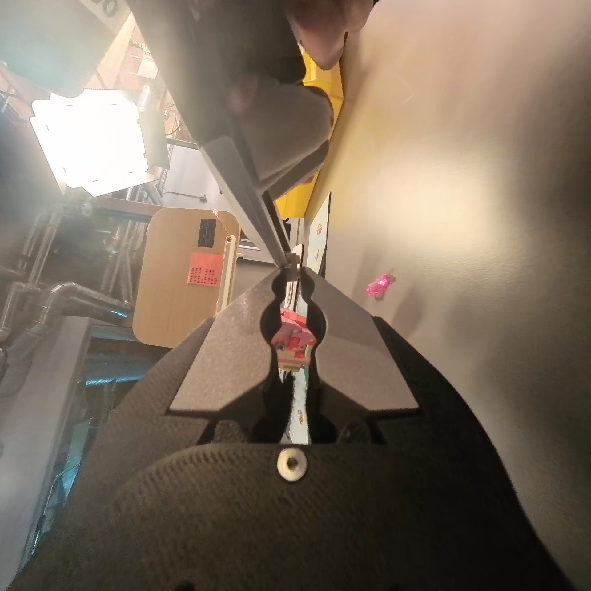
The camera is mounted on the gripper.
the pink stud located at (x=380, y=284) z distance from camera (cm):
18
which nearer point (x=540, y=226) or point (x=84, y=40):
point (x=540, y=226)
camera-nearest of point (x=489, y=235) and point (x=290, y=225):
point (x=489, y=235)
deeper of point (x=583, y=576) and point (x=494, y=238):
point (x=494, y=238)
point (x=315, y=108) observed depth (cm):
11
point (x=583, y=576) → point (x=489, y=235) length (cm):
11
